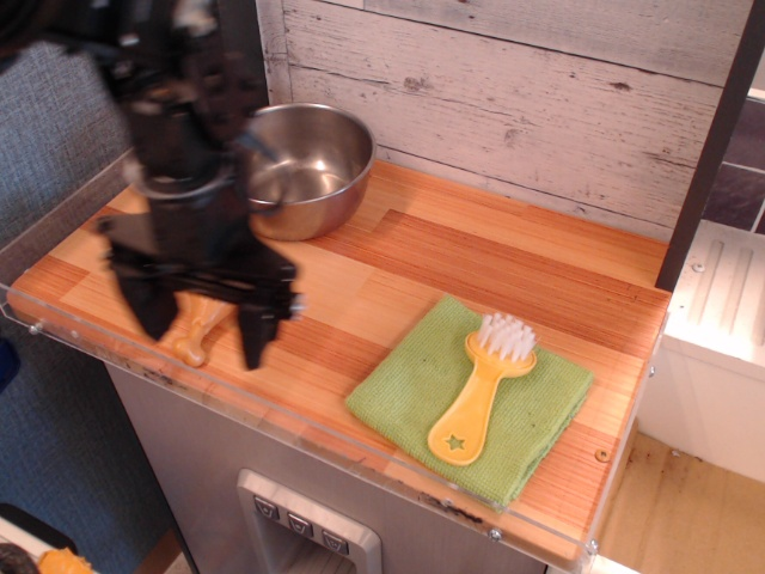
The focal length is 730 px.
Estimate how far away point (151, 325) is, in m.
0.372
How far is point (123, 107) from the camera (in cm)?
28.0
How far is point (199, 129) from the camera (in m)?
0.288
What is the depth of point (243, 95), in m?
0.299
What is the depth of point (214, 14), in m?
0.262
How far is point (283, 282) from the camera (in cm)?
33.2
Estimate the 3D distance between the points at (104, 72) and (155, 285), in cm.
12.2
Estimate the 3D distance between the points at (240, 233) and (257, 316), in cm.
4.1
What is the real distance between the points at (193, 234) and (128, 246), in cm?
5.4
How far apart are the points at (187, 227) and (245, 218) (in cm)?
4.2
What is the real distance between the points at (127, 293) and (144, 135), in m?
0.100
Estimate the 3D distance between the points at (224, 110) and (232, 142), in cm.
1.7
